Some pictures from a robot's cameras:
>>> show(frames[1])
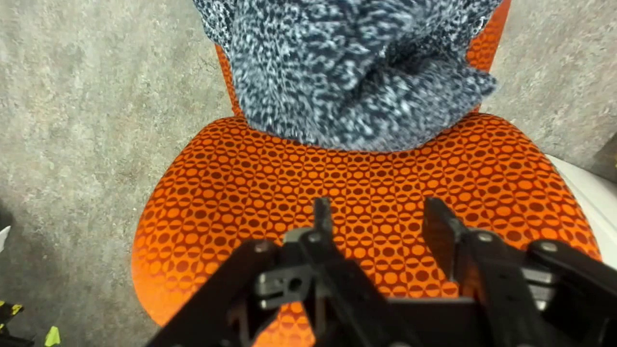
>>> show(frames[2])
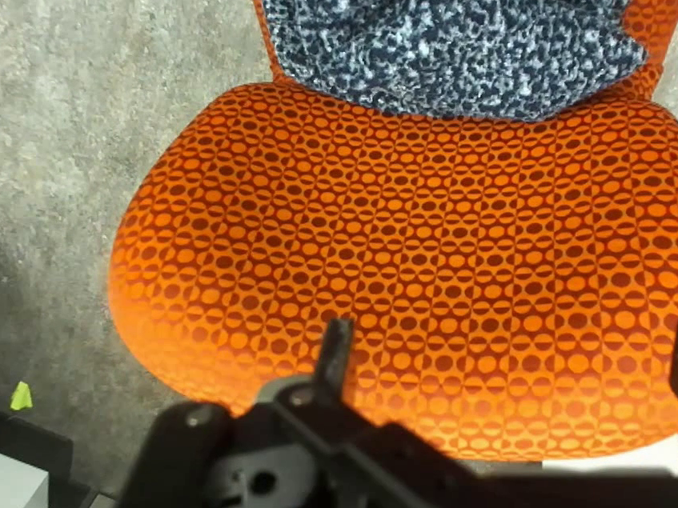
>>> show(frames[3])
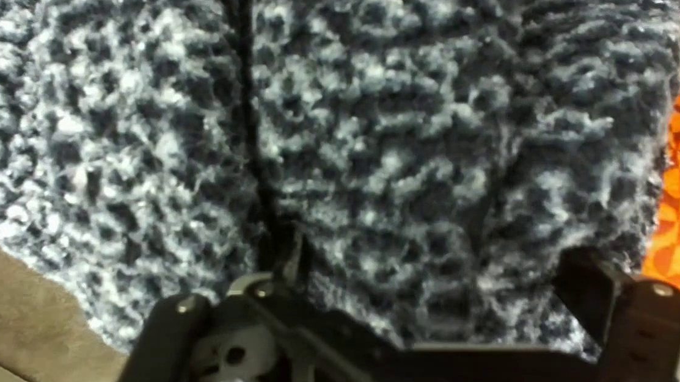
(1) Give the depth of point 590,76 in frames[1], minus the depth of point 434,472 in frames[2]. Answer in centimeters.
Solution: 96.7 centimetres
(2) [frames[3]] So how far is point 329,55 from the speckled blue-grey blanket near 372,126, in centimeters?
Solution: 2.2 centimetres
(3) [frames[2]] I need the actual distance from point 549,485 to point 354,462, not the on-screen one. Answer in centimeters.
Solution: 3.1 centimetres
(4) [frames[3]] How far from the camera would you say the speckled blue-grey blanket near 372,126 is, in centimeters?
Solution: 11.8 centimetres
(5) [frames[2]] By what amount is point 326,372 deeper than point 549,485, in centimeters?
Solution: 3.7 centimetres
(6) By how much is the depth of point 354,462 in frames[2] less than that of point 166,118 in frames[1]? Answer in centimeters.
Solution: 122.6 centimetres
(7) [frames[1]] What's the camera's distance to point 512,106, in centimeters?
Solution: 112.4 centimetres
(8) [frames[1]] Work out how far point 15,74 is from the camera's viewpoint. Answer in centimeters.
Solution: 132.0 centimetres
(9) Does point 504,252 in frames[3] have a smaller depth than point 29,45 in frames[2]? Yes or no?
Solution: Yes
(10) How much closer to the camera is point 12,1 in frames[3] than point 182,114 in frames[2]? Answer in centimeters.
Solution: 131.0 centimetres
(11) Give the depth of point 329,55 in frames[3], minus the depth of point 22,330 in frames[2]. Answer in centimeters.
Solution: -212.4 centimetres
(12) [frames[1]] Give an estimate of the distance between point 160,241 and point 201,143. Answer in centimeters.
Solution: 15.6 centimetres
